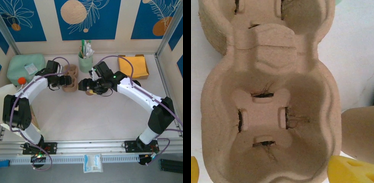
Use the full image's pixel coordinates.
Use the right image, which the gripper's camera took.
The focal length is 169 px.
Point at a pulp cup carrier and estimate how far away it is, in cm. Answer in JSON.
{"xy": [268, 128], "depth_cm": 16.0}
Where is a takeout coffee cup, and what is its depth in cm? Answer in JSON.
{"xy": [367, 133], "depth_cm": 17.9}
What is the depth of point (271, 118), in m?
0.161
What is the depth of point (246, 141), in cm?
15.3
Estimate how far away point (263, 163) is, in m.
0.132
